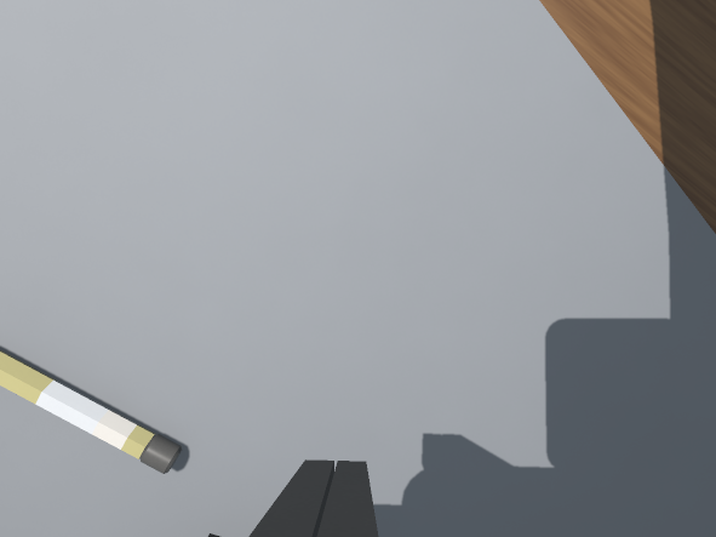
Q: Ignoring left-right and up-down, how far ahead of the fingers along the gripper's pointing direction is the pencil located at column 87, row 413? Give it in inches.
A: 3.1 in
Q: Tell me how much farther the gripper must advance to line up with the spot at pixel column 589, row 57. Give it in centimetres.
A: 9.0 cm
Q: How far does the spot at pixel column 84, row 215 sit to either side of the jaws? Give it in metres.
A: left: 0.098 m
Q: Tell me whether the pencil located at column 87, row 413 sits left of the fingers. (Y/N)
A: Y
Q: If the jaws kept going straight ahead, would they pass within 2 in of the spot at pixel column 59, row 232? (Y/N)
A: N
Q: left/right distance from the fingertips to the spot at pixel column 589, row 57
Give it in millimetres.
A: right: 77 mm
